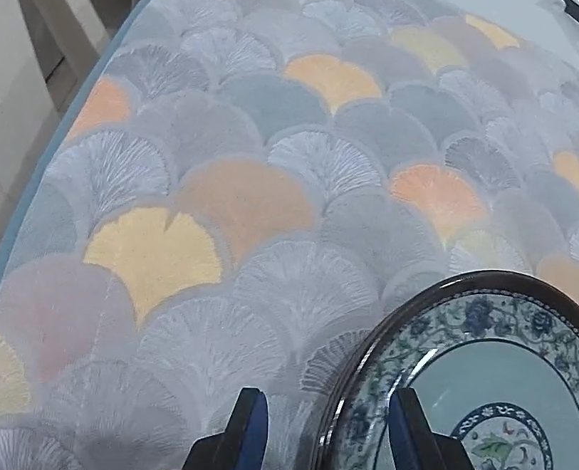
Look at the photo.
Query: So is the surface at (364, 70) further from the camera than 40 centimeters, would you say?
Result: No
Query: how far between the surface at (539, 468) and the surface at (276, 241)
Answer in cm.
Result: That's roughly 15.2 centimeters.
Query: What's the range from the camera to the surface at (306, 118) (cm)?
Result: About 21.9 centimeters from the camera.
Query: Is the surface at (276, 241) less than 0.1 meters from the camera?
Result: No
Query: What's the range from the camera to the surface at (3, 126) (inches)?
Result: Roughly 10.6 inches.
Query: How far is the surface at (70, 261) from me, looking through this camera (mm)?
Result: The depth is 158 millimeters.
